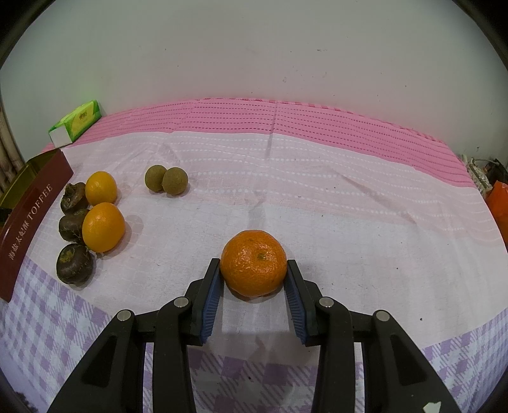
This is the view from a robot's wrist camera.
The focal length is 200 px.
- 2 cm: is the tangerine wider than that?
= Yes
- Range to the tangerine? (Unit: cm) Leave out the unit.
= 10.0
